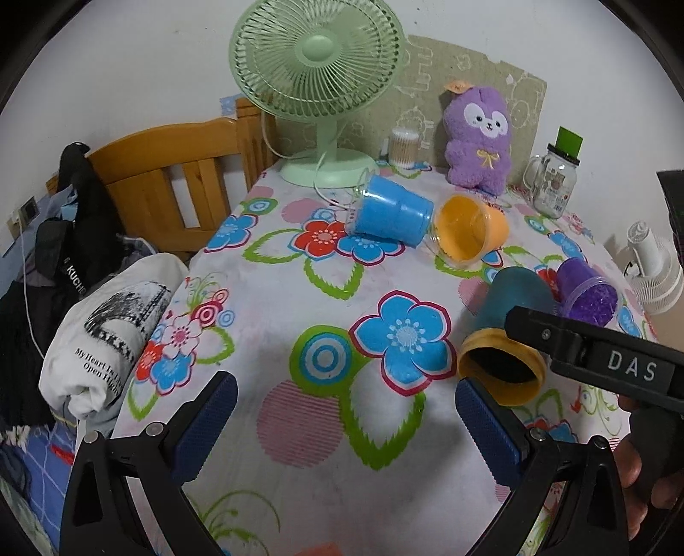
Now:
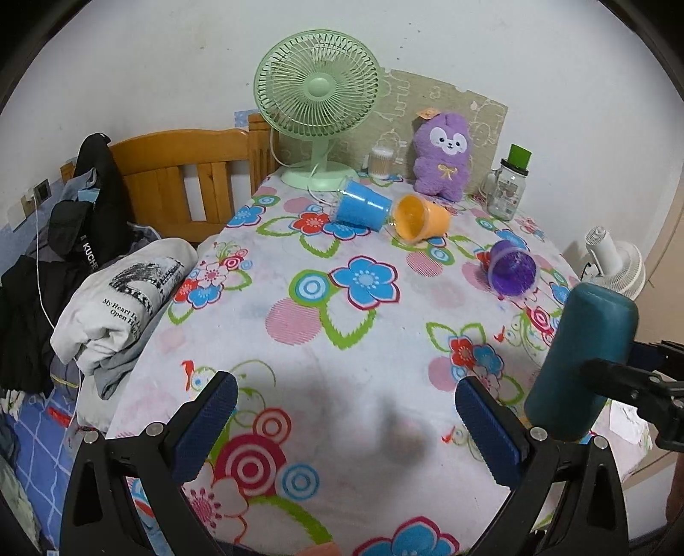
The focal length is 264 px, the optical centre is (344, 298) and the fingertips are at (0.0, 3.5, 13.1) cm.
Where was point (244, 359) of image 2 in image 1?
[231, 489]
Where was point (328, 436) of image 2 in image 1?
out of view
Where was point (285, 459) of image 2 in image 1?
out of view
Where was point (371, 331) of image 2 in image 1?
[419, 433]
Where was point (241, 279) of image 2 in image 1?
[220, 343]
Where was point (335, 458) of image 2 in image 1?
out of view
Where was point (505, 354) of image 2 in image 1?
[581, 428]
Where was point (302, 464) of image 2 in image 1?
out of view
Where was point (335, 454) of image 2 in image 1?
out of view
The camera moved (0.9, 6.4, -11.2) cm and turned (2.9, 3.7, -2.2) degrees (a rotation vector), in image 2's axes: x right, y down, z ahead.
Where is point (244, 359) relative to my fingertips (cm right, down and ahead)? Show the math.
Match in image 1: (231, 489)
Lens distortion: too large to triangulate
Depth: about 22.1 cm
Right of the camera: about -9.0 cm
Down from the camera: about 5.5 cm
From the fingertips = (right, down, depth) - fingertips = (-9.0, 5.5, 22.1) - (0.0, 3.5, 13.1) = (-9.0, 2.0, 9.0) cm
Between the fingers? no
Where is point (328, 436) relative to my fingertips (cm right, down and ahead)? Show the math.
Match in image 1: out of view, so can't triangulate
Depth: about 18.2 cm
Right of the camera: about -1.3 cm
Down from the camera: about 10.6 cm
From the fingertips = (right, down, depth) - fingertips = (-1.3, 10.6, 18.2) - (0.0, 3.5, 13.1) = (-1.3, 7.1, 5.1) cm
Between the fingers? no
